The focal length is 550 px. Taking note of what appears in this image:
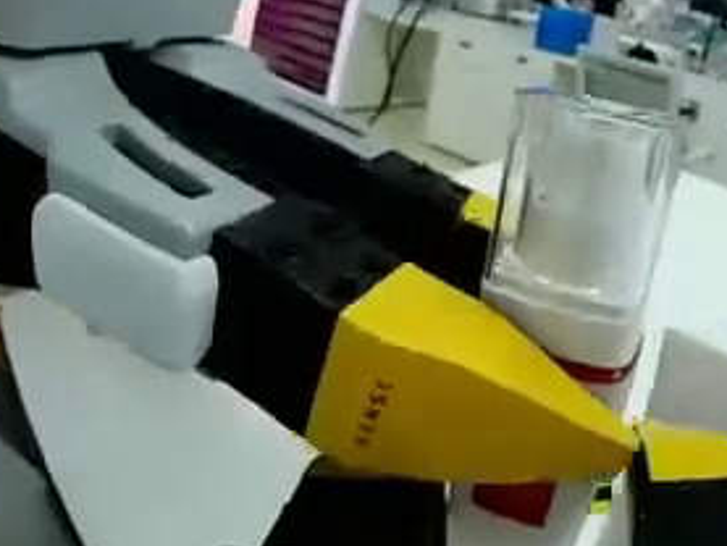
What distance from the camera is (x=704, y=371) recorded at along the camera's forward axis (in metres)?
0.190

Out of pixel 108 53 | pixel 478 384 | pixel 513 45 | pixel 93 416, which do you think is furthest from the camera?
pixel 513 45

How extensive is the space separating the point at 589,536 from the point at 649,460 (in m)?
0.286

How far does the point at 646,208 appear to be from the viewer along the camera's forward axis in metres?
0.075

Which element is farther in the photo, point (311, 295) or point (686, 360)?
point (686, 360)

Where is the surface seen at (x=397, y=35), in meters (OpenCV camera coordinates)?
(0.181, -1.644, 3.653)

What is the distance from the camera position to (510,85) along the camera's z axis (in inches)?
102.81

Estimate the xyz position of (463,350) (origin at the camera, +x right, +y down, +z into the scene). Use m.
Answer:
(0.013, 0.011, 0.074)

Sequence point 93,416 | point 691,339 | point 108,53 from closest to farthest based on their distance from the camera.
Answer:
point 108,53, point 691,339, point 93,416

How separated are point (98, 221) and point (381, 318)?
44 mm

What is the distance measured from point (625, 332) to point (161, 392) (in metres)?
0.408

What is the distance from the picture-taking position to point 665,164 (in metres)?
0.074

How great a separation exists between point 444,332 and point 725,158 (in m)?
2.457

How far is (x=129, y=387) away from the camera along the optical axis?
1.383 ft

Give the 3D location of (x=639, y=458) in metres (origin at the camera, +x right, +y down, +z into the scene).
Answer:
(0.045, 0.034, 0.085)

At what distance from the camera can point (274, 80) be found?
0.468ft

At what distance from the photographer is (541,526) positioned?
9.7 cm

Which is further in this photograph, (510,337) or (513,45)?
(513,45)

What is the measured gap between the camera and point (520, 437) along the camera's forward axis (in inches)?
2.97

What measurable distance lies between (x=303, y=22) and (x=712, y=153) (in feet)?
6.505

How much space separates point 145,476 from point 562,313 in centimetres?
35.4

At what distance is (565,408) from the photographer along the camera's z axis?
0.247 feet

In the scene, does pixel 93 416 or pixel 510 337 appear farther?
pixel 93 416
